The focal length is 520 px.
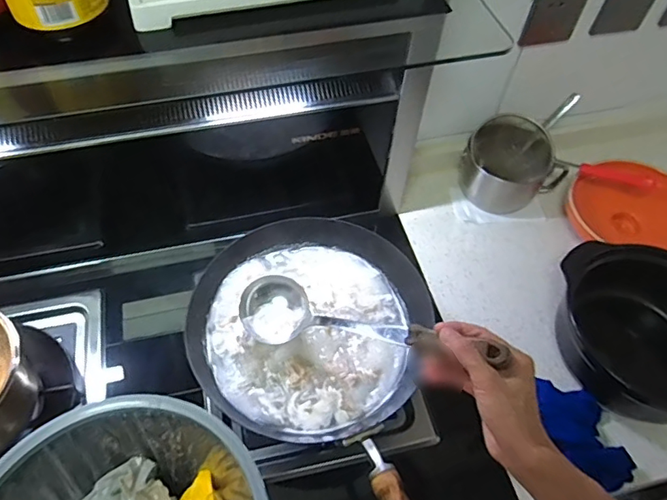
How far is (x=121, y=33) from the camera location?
509mm

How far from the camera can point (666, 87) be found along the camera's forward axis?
99.9 cm

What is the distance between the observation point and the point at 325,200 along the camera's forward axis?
36.54 inches

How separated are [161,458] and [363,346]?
0.957ft

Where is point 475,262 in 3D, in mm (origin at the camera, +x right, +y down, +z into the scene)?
(237, 19, 893)

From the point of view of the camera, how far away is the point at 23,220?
872 millimetres

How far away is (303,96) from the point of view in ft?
2.353

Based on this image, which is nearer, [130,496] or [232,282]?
[130,496]

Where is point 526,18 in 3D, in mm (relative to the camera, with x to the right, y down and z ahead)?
(293, -354, 789)

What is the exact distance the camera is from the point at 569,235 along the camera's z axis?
915mm

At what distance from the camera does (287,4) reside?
524mm

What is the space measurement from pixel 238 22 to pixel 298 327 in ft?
1.227

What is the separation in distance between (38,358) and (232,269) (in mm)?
305

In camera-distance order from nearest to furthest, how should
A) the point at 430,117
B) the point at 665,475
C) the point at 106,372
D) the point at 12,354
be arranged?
the point at 12,354, the point at 665,475, the point at 430,117, the point at 106,372

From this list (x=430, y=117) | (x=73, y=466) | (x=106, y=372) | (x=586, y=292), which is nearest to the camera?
(x=73, y=466)

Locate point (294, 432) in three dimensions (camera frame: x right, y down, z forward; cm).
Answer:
(-4.9, 22.2, 64.3)

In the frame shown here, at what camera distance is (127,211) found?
90.1cm

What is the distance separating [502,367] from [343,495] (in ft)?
1.465

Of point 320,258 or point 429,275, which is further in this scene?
point 429,275

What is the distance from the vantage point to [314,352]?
697mm

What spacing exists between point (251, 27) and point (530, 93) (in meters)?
0.562

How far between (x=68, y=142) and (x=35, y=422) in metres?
0.386

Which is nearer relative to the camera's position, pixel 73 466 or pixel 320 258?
pixel 73 466
